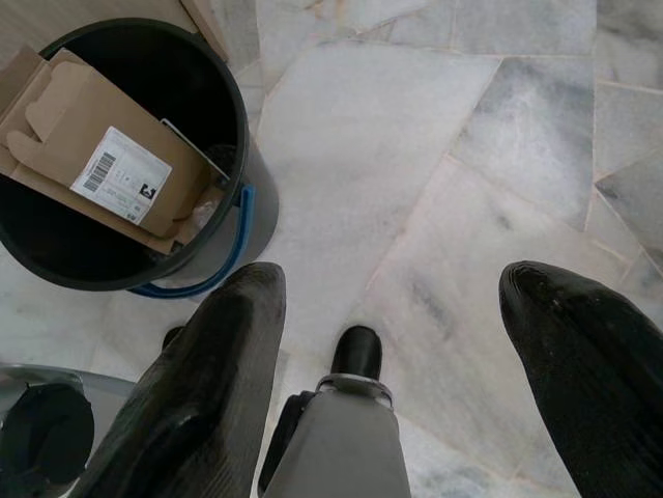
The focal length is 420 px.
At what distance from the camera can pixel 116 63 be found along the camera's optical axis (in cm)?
49.6

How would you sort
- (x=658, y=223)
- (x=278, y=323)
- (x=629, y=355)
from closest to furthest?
(x=629, y=355) → (x=278, y=323) → (x=658, y=223)

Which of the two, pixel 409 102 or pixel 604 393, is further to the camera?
pixel 409 102

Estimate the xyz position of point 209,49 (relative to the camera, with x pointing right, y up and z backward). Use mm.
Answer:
(-116, 188, -407)

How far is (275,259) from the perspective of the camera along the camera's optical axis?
2.221 ft

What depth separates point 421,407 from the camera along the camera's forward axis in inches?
24.44

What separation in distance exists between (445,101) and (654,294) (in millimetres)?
430

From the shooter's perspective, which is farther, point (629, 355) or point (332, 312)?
point (332, 312)

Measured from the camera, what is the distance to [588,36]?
0.686m

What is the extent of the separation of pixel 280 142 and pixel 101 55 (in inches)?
11.66

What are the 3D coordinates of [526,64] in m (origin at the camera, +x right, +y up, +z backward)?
(0.324, 0.294, -0.691)

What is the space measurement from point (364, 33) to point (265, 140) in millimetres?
254

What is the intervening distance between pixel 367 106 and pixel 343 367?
16.63 inches

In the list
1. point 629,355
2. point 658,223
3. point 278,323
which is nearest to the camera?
point 629,355

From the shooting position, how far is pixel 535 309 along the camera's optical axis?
0.082m

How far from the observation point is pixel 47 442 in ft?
1.026

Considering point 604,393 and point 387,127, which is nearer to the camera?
point 604,393

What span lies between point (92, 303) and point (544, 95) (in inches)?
32.20

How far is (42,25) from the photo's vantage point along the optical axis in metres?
0.556

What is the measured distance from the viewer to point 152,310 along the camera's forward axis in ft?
2.254

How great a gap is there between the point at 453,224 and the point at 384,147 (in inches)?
6.57

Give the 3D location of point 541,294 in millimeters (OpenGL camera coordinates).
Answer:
(40, -10, -80)

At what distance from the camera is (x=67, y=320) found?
704 millimetres
